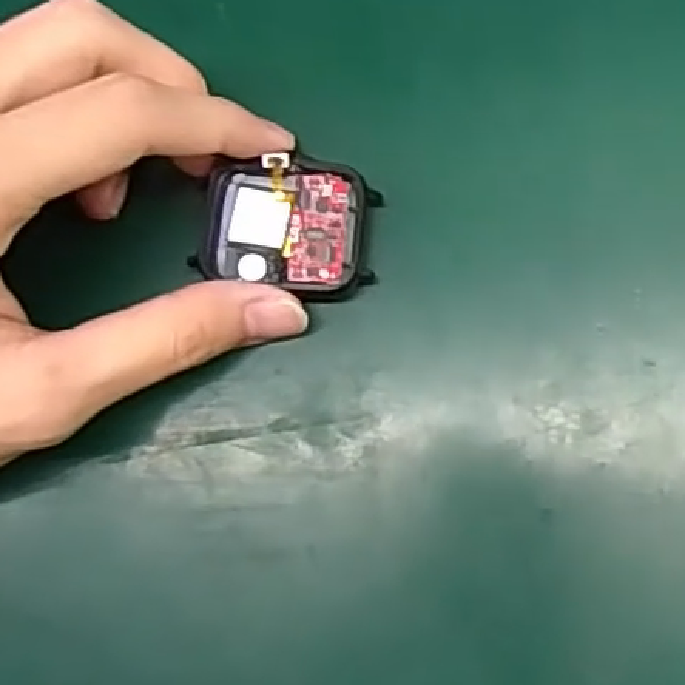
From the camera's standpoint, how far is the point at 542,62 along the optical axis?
0.271 meters

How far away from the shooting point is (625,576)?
0.769 feet

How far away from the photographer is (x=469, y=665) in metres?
0.243

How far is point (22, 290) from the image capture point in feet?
0.759

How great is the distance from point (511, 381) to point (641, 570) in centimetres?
6.1

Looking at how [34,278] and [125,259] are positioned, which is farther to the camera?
[125,259]

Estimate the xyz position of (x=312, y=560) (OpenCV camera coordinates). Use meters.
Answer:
(-0.007, 0.058, 0.251)

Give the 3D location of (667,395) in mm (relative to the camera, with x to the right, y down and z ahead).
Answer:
(89, 15, 240)

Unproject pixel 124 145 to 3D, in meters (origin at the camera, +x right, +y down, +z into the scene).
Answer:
(-0.048, -0.045, 0.218)

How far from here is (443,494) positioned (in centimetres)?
24.7

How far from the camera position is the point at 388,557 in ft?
0.813

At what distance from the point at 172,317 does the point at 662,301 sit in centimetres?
13.1

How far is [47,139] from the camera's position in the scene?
210mm

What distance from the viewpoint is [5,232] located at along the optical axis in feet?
0.703

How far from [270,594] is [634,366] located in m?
0.116

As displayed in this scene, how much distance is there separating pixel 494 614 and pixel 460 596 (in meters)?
0.010

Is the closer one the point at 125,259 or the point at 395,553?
the point at 395,553

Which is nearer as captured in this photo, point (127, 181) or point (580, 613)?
point (580, 613)

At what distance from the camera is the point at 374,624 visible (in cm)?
24.8

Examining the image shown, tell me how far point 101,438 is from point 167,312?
4.5cm

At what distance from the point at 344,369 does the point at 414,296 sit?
2.8 centimetres
